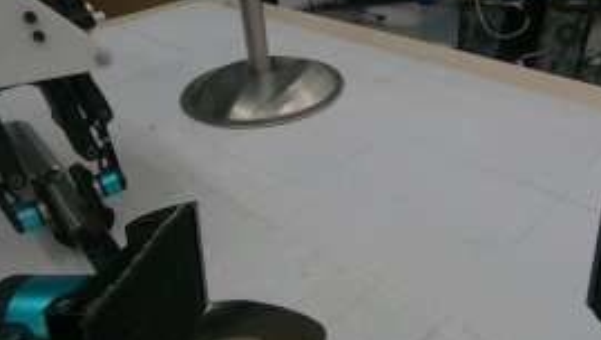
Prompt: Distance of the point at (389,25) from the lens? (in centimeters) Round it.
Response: 270

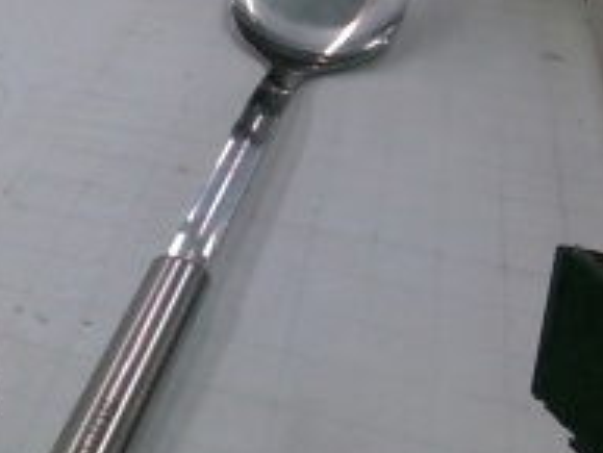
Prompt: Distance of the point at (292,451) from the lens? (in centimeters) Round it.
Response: 21

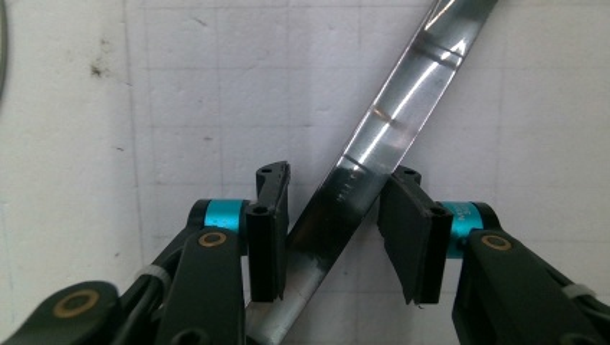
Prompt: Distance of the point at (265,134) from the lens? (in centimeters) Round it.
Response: 11

